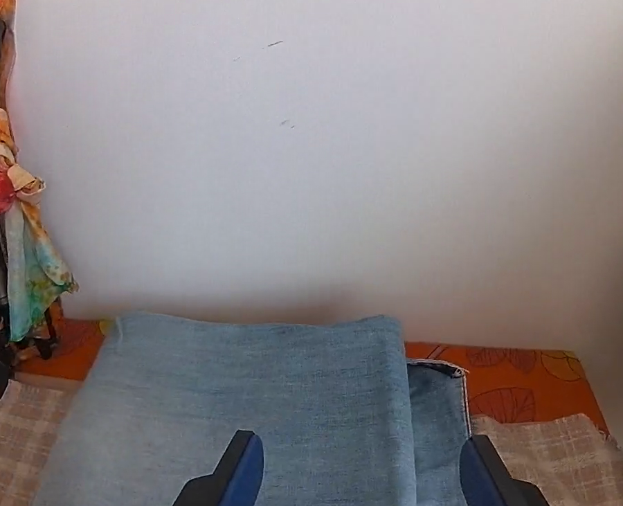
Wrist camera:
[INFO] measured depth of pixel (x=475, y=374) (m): 0.339
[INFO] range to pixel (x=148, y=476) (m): 0.212
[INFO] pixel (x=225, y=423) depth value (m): 0.245
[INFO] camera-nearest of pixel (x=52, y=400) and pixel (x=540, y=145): pixel (x=540, y=145)
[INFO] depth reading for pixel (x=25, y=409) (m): 0.283
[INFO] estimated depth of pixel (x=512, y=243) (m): 0.291
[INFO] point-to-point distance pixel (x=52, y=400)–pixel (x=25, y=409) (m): 0.028
